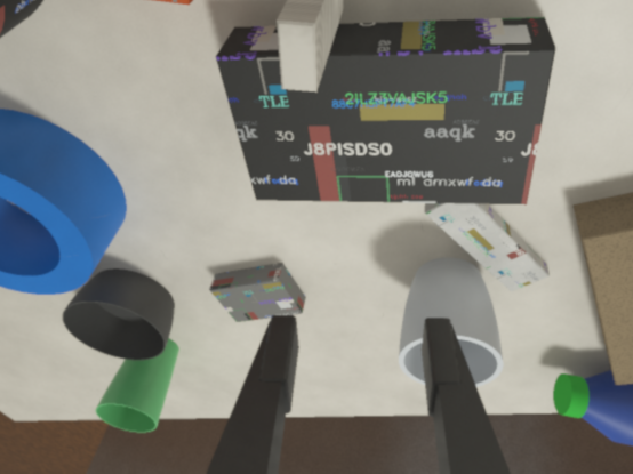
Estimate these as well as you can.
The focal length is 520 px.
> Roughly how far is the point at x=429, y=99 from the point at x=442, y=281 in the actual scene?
14 cm
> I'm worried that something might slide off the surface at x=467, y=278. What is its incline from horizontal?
79°
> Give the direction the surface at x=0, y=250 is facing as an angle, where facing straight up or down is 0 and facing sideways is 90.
90°
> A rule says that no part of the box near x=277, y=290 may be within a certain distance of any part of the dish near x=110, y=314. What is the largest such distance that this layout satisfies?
5 cm
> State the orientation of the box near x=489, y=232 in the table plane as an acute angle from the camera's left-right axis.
43°
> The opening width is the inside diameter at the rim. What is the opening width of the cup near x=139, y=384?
5 cm
